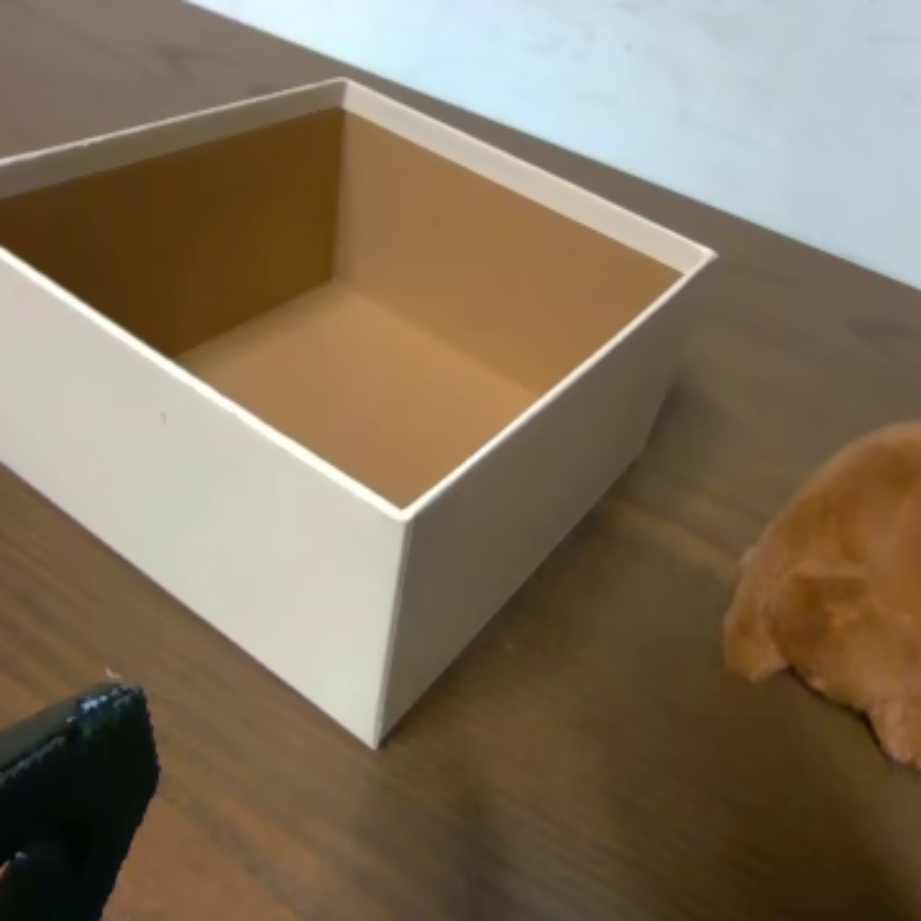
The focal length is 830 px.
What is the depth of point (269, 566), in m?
0.225
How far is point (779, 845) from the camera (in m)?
0.252
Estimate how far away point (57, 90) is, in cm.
51.8
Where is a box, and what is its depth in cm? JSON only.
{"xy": [318, 331], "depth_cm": 38.9}
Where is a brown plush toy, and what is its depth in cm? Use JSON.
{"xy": [868, 605], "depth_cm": 25.6}
